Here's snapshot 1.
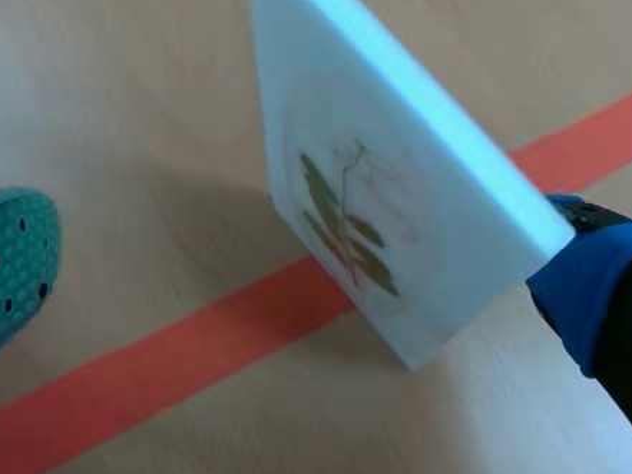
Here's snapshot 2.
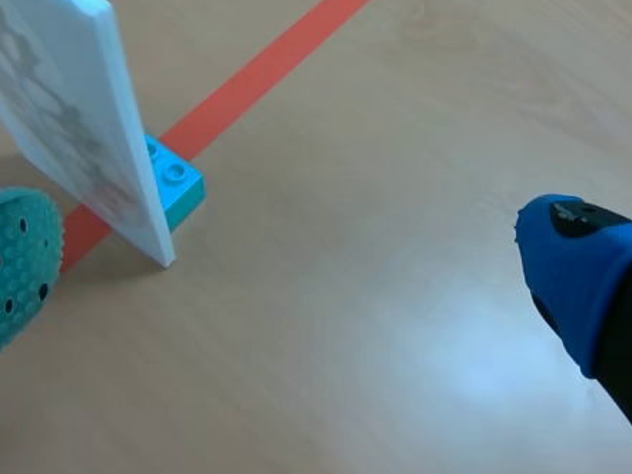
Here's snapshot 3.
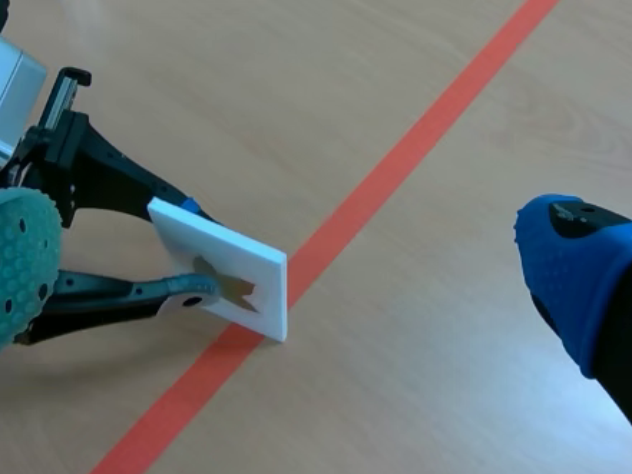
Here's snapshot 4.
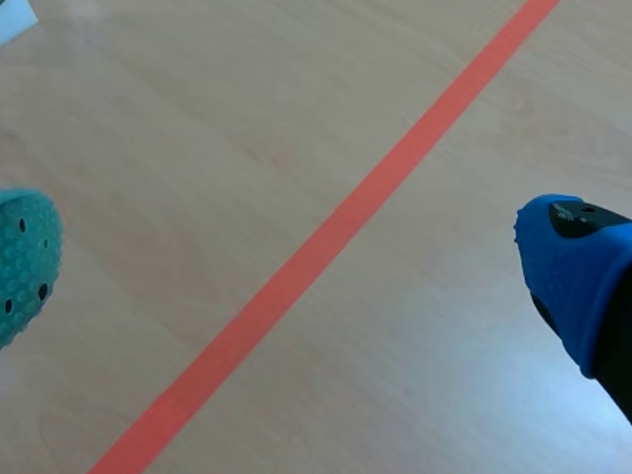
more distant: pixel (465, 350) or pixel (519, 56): pixel (519, 56)
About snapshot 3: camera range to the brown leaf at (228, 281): 27.2 centimetres
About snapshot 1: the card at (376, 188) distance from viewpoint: 9.4 centimetres
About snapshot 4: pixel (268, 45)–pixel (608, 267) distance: 36.8 centimetres
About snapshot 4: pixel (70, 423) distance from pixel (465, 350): 20.8 centimetres
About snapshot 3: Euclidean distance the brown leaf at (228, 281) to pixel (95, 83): 21.6 centimetres
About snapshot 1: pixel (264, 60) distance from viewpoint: 9.8 centimetres
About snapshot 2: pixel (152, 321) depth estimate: 24.0 centimetres
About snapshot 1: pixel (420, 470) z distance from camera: 14.9 centimetres
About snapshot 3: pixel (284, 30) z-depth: 41.6 centimetres
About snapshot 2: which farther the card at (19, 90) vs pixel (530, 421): pixel (530, 421)
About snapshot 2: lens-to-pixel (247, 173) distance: 26.8 centimetres
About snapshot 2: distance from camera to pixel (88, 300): 24.1 centimetres
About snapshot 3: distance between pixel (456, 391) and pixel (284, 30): 28.3 centimetres
